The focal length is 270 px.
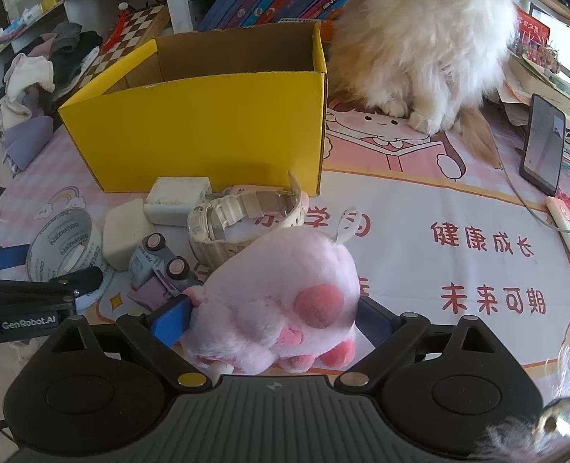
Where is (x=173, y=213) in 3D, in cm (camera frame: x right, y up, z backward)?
(-9.2, 1.5, -21.5)

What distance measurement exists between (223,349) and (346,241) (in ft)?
0.459

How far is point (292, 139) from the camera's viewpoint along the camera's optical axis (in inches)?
7.79

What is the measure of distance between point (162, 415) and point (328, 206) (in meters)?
0.217

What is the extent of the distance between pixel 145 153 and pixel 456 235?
293 millimetres

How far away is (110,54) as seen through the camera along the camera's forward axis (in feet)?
1.354

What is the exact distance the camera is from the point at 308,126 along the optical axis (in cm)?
18.8

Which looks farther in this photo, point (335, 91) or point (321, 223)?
point (335, 91)

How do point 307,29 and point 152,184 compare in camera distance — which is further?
point 307,29

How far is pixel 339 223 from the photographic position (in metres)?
0.229

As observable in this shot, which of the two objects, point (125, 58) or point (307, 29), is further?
point (307, 29)

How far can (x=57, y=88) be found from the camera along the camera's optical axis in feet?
1.233

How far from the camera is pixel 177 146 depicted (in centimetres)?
21.0

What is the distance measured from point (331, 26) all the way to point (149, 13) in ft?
1.367

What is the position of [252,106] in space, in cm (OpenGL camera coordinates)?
(-2.2, 8.7, -17.7)

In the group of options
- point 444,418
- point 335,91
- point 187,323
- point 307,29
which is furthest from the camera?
point 335,91

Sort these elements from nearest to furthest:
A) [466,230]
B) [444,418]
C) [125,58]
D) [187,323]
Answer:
[444,418]
[187,323]
[466,230]
[125,58]

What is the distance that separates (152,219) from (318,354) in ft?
0.586

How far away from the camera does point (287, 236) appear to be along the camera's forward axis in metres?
0.122

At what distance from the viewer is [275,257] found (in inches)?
4.62

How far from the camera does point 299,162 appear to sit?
0.216 m

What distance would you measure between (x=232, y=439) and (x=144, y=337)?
47 mm

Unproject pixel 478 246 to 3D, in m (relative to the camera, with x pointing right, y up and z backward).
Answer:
(0.180, -0.014, -0.210)
